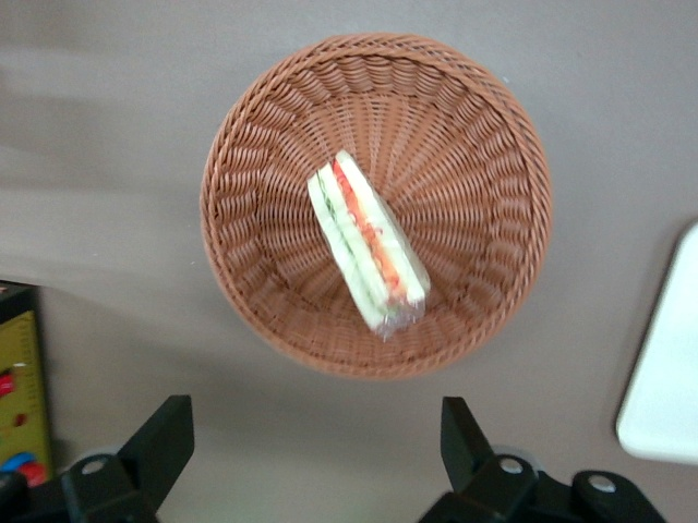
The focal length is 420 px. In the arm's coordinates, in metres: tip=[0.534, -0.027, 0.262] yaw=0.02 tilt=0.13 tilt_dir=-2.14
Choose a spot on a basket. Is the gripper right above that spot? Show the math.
Basket: pixel (263, 295)
Where the gripper would land: (349, 279)
Offset right in the picture ≈ -0.089 m
Offset up in the picture ≈ -0.040 m
Picture right, in the arm's axes = (cos(yaw), sin(yaw)) = (cos(0.02), sin(0.02)) = (1.000, 0.020)
Picture up, in the arm's axes = (-sin(yaw), cos(yaw)) = (-0.020, 1.000)
Move = offset right × picture right + offset up × picture up = -0.089 × (1.000, 0.020) + (-0.040) × (-0.020, 1.000) = (-0.088, -0.042) m
New position = tip + move = (0.534, -0.027) + (-0.088, -0.042) = (0.446, -0.069) m
Length of the move = √((-0.088)² + (-0.042)²) = 0.098 m
Lined up (within 0.02 m)? 0.098 ≥ 0.02, so no
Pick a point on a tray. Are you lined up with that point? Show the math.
Tray: pixel (665, 381)
Where the gripper would land: (349, 279)
Offset right in the picture ≈ 0.320 m
Offset up in the picture ≈ -0.144 m
Picture right, in the arm's axes = (cos(yaw), sin(yaw)) = (cos(0.02), sin(0.02)) = (1.000, 0.020)
Picture up, in the arm's axes = (-sin(yaw), cos(yaw)) = (-0.020, 1.000)
Move = offset right × picture right + offset up × picture up = 0.320 × (1.000, 0.020) + (-0.144) × (-0.020, 1.000) = (0.323, -0.138) m
New position = tip + move = (0.534, -0.027) + (0.323, -0.138) = (0.857, -0.165) m
Length of the move = √(0.323² + (-0.138)²) = 0.351 m
Lined up (within 0.02 m)? 0.351 ≥ 0.02, so no
